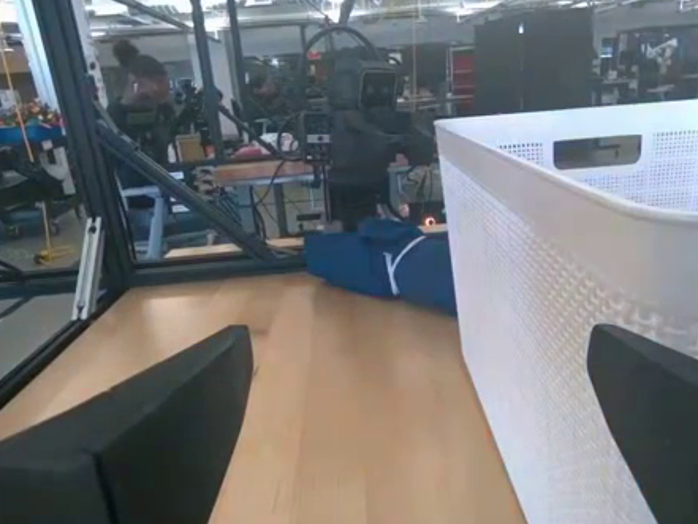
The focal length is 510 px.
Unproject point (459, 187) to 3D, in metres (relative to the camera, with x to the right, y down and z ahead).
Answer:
(0.070, -0.047, 0.319)

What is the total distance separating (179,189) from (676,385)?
722 millimetres

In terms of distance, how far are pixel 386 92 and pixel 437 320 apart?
0.884 ft

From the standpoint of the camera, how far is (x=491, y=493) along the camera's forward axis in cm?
31.3

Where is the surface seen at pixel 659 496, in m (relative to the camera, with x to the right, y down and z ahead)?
(0.052, 0.039, 0.082)

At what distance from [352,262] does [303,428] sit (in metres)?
0.28

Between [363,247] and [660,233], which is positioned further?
[363,247]

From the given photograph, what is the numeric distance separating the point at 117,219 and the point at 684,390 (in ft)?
2.52

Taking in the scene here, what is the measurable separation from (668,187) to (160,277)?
650 millimetres

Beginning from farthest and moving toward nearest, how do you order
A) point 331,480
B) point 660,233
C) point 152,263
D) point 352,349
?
point 152,263, point 352,349, point 331,480, point 660,233

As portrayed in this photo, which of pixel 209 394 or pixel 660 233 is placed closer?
pixel 209 394

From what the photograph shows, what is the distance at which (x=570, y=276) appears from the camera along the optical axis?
0.16 metres

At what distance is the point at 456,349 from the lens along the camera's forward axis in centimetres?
49.1

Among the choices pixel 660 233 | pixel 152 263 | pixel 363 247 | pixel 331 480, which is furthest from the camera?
pixel 152 263

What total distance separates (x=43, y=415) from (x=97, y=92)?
451 mm

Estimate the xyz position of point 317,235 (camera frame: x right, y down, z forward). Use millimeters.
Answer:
(-40, -35, 681)

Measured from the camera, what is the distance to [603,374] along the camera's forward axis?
0.10 m

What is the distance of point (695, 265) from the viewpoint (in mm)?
110

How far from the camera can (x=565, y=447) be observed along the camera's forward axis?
19.3cm

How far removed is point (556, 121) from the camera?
37.3 cm

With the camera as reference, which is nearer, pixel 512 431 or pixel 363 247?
pixel 512 431

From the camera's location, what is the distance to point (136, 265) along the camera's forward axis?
77.2cm

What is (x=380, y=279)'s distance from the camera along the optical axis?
2.032ft
